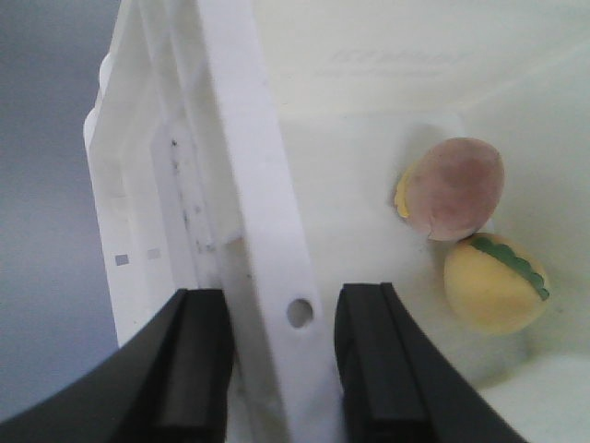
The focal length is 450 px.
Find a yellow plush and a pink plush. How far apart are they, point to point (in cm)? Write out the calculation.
Yellow plush: at (493, 286), depth ≈ 33.8 cm
Pink plush: at (456, 185), depth ≈ 33.3 cm
Difference in the image plane ≈ 8.0 cm
Depth difference = 33.8 - 33.3 = 0.5 cm
Straight-line distance = sqrt(difference in the image plane^2 + depth difference^2) = sqrt(8.0^2 + 0.5^2) = 8.0 cm
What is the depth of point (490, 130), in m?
0.426
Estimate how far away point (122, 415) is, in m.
0.063
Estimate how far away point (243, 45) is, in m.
0.106
